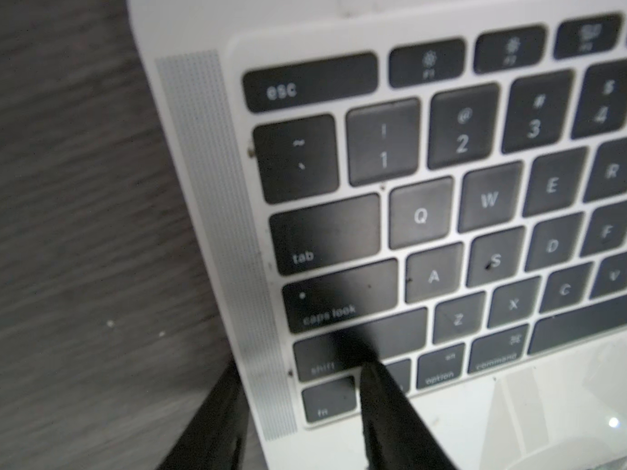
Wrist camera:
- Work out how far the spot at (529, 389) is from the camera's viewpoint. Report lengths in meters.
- Estimated at 0.119 m.
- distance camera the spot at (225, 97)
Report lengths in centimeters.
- Estimated at 5.3 cm.
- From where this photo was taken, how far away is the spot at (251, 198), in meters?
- The spot at (251, 198) sits about 0.062 m away.
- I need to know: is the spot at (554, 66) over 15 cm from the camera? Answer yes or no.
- no
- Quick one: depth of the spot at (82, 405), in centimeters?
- That's 7.9 cm.
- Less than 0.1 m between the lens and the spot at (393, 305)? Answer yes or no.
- yes
